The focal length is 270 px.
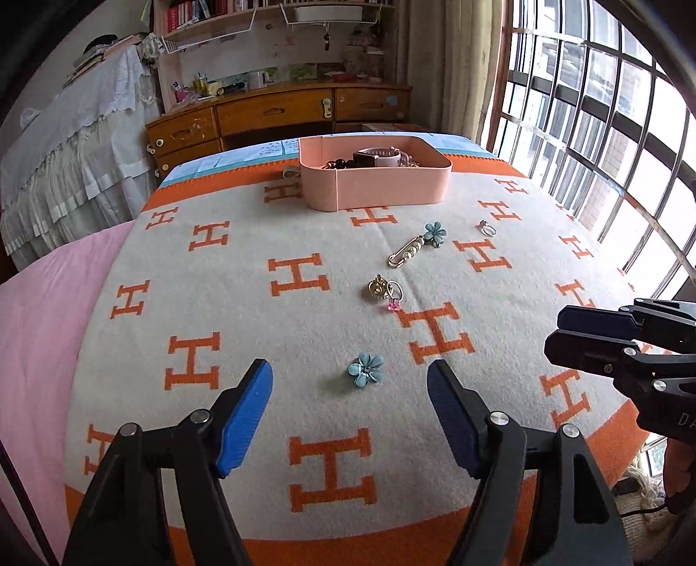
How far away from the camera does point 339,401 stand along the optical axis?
149 millimetres

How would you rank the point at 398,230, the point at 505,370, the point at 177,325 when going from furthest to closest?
the point at 398,230
the point at 177,325
the point at 505,370

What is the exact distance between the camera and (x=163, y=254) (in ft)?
0.79

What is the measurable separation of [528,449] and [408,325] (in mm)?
130

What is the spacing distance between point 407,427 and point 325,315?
0.09 metres

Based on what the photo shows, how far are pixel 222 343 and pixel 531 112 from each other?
1.07 metres

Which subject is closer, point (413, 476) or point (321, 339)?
point (413, 476)

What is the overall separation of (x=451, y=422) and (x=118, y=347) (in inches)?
9.74

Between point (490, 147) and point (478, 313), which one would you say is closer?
point (478, 313)

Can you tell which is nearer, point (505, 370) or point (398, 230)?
point (505, 370)

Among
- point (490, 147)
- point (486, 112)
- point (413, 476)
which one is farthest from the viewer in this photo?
point (490, 147)

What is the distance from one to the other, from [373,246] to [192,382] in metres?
0.18

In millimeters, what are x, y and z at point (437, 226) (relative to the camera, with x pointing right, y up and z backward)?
(84, 64, -231)

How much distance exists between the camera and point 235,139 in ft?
3.23

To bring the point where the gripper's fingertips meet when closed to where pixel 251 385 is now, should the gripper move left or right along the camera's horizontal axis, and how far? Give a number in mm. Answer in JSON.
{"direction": "left", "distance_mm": 35}

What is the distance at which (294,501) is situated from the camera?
10.9cm

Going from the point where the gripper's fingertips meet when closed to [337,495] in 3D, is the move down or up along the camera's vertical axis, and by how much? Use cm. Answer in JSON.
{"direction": "down", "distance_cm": 7.1}

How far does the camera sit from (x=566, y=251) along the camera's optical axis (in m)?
0.24

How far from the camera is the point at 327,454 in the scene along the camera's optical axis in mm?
128

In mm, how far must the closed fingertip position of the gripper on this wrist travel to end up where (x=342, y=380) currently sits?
32

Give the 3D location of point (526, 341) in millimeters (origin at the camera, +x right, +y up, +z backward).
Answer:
(138, -36, -169)

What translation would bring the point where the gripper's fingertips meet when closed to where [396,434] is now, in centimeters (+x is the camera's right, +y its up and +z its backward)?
(2.9, -4.3, -0.4)

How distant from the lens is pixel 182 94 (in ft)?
3.02

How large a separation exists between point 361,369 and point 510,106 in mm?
1136

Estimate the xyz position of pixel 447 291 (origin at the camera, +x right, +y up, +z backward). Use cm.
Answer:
(8.0, 0.3, -20.2)

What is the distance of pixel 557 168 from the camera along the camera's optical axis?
0.58 m

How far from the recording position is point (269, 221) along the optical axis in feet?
0.88
